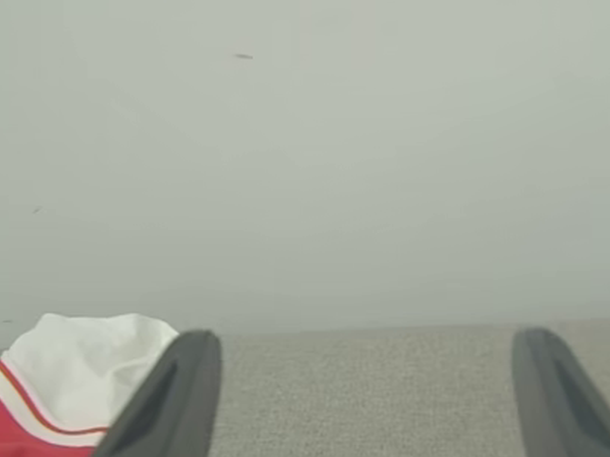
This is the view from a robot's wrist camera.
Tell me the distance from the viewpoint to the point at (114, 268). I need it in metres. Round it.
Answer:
0.71 metres
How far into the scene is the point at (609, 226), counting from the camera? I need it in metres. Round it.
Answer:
0.62 metres
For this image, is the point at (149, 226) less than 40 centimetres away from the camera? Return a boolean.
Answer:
false
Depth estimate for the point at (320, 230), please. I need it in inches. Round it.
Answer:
26 inches
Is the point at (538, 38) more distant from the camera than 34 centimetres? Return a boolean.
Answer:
true
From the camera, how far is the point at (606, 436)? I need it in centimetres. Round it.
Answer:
8 centimetres
